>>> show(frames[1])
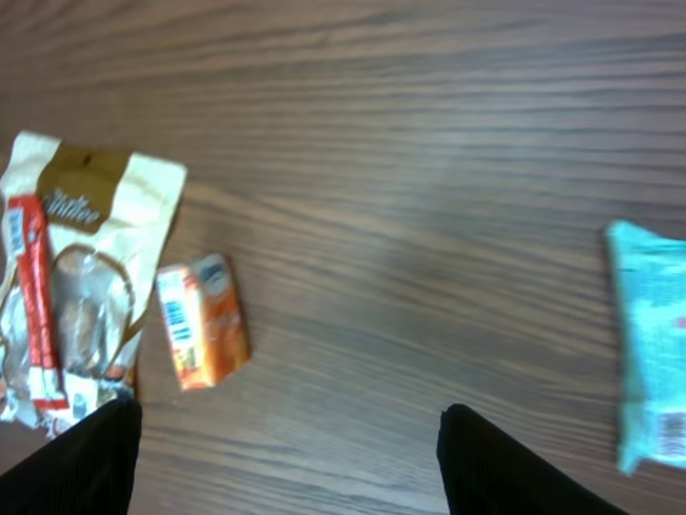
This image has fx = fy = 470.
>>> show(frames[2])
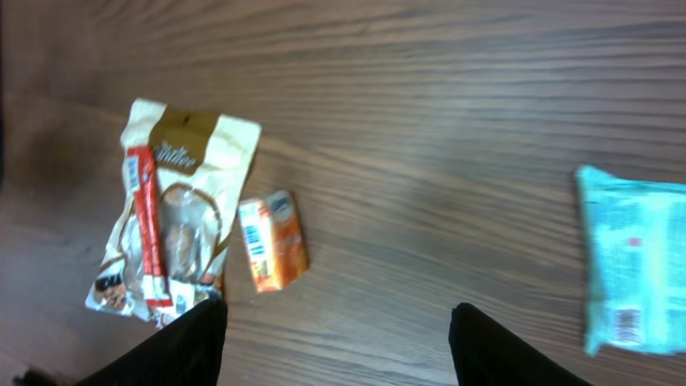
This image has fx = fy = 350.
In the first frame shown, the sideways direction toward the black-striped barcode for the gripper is right.
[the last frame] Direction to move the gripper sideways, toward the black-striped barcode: right.
